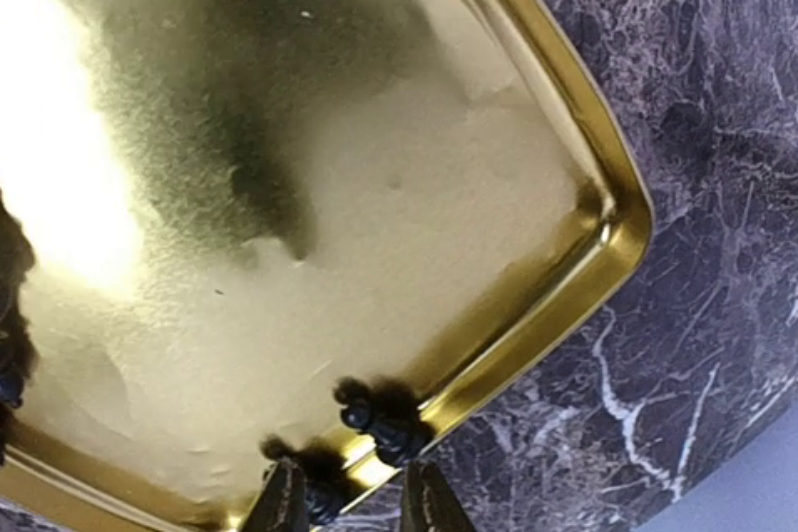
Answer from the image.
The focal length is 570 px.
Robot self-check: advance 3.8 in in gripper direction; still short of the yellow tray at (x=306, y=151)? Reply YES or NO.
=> NO
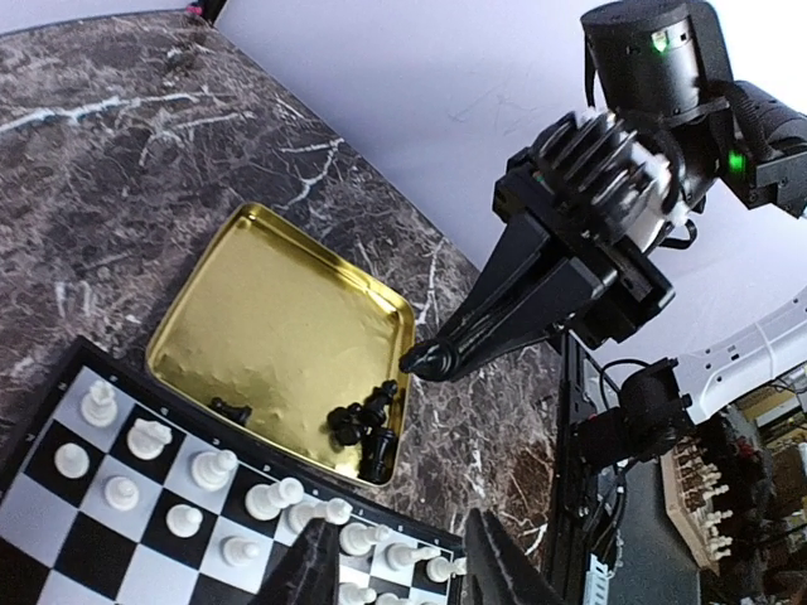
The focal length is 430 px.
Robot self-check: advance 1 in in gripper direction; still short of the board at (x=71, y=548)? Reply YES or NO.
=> NO
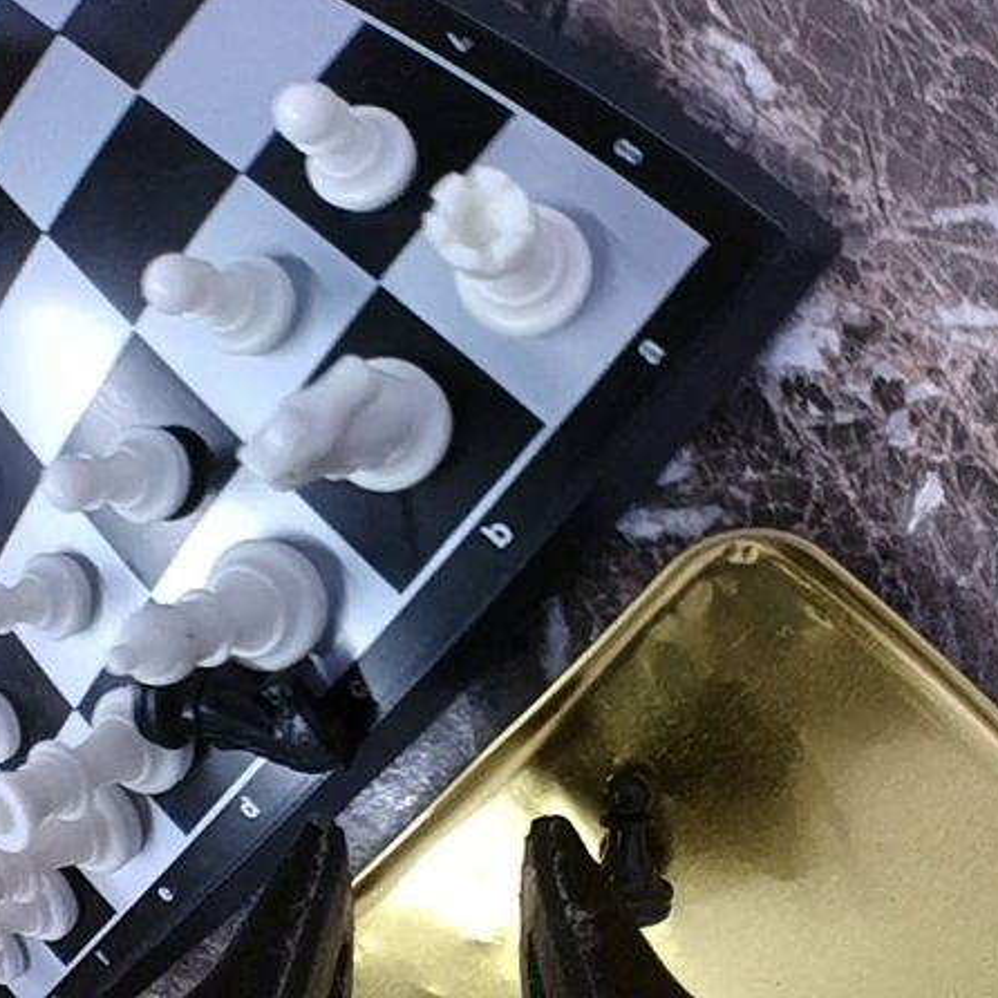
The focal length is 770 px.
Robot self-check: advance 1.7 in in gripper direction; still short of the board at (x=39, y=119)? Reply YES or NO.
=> YES
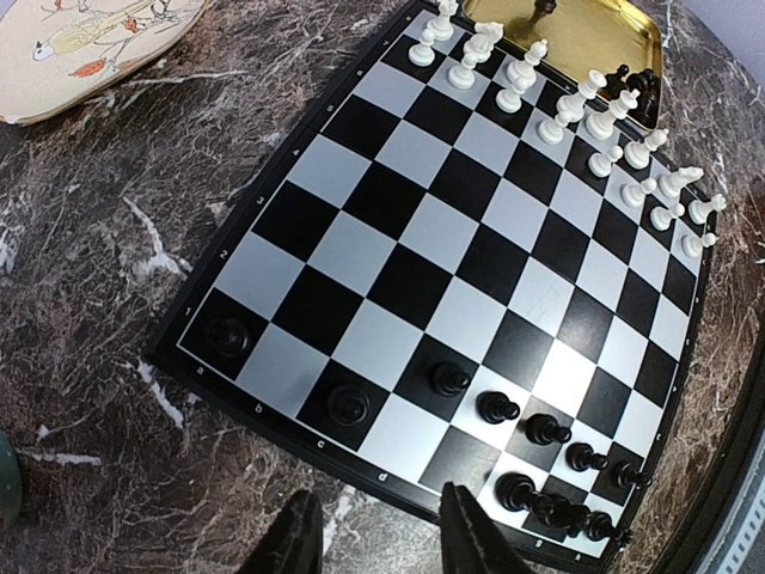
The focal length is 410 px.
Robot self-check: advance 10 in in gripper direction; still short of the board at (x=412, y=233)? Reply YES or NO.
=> NO
